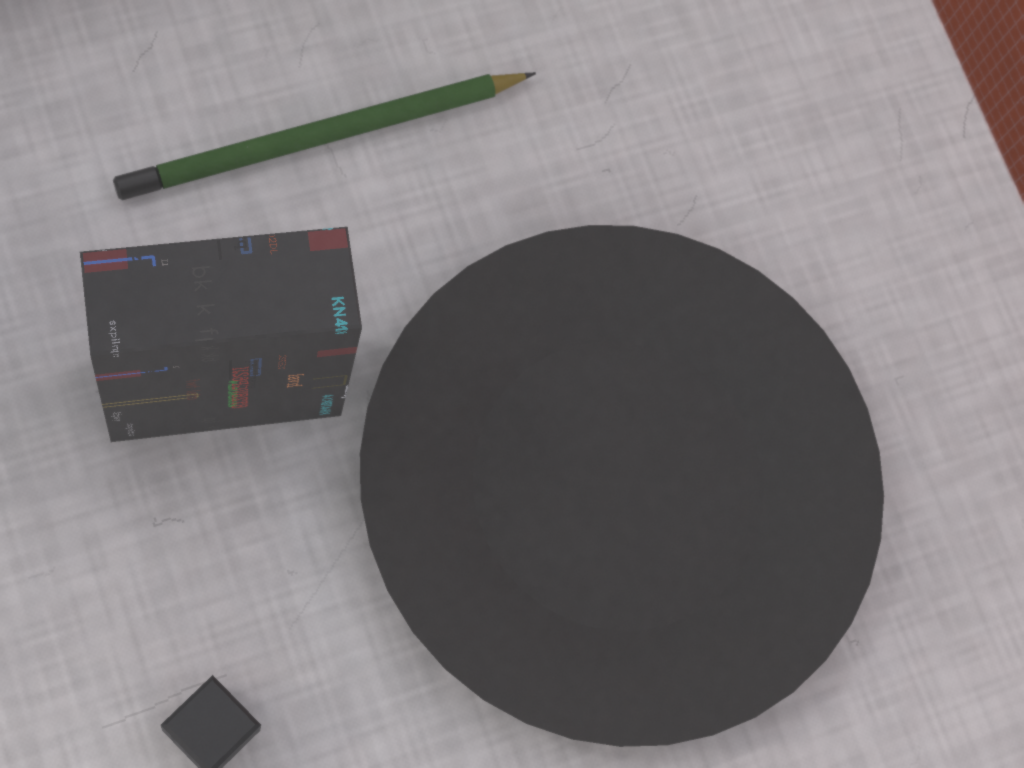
Quick one: depth of the pen at (312,134)?
1. 12.0 inches 2. 23.4 inches
Answer:
2
What distance separates the cube at (211,726) from the camera?
1. 11.1 inches 2. 20.6 inches
Answer:
2
What distance separates the spot at pixel (988,323) from the camera?
1. 13.5 inches 2. 24.4 inches 3. 44.3 inches 4. 80.3 inches
Answer:
2
Give me the range from the camera to the spot at pixel (962,399).
1. 14.1 inches 2. 41.2 inches 3. 24.1 inches
Answer:
3
Need depth of the box at (222,331) from the camera.
1. 9.3 inches 2. 19.0 inches
Answer:
2
Say the depth of the spot at pixel (479,332).
1. 49.2 inches 2. 10.6 inches 3. 22.8 inches
Answer:
3
If I'm looking through this camera, how far away is the plate at (621,485)?
1. 22.8 inches 2. 35.4 inches 3. 14.7 inches
Answer:
1
For this image, determine the depth of the spot at pixel (301,516).
1. 22.2 inches 2. 11.2 inches
Answer:
1
